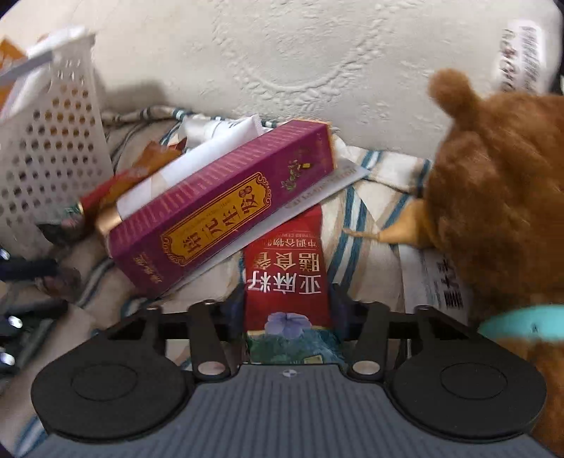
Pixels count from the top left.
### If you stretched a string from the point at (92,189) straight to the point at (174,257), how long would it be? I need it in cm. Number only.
14.9

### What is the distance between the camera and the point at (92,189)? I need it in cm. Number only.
20.6

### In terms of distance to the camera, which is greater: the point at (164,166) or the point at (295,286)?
point at (164,166)

